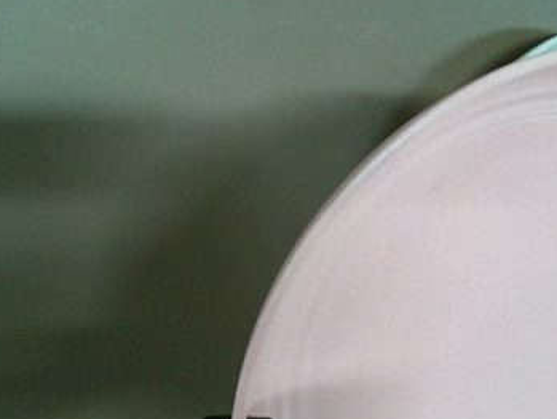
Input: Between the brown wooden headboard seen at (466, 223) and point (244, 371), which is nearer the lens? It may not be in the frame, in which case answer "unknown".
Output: unknown
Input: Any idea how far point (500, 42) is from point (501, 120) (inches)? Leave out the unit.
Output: 5.9
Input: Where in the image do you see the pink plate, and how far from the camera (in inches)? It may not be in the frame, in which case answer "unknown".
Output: (525, 327), 7.5 inches
